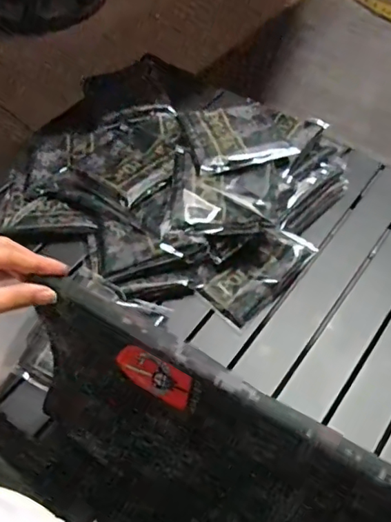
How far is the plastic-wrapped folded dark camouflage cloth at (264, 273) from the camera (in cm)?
62.0
